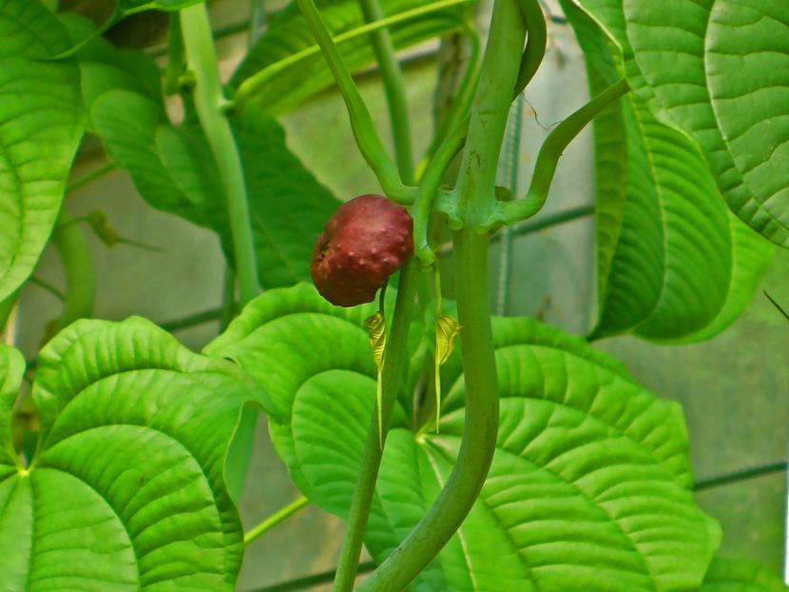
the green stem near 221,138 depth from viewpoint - 829 mm.
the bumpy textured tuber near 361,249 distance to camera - 529 mm.
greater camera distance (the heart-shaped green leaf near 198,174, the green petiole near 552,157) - The heart-shaped green leaf.
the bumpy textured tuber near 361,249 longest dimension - 38 mm.
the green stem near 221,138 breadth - 12 mm.
